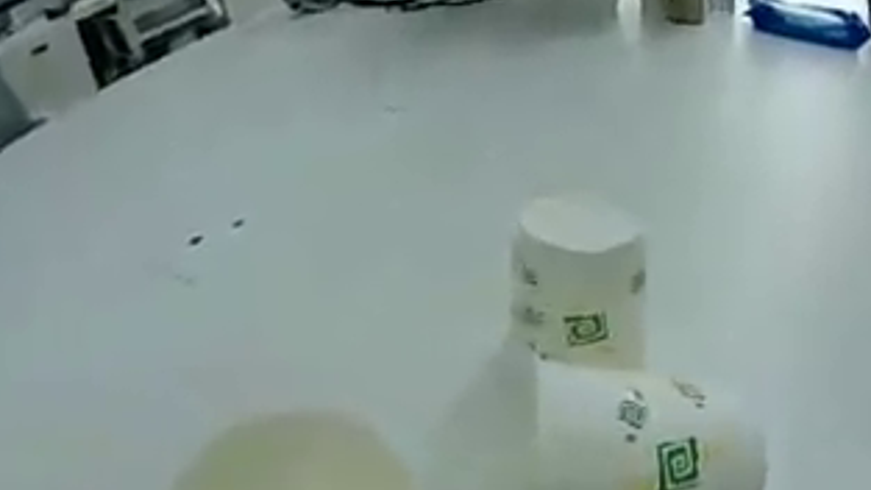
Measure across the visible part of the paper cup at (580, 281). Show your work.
Real size ≈ 5.3 cm
Edge pixels: (513, 281), (644, 281)
Size in the image = 644 - 513 = 131 px
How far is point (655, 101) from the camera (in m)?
0.482
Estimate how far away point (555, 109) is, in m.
0.490
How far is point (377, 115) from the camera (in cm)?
53.7
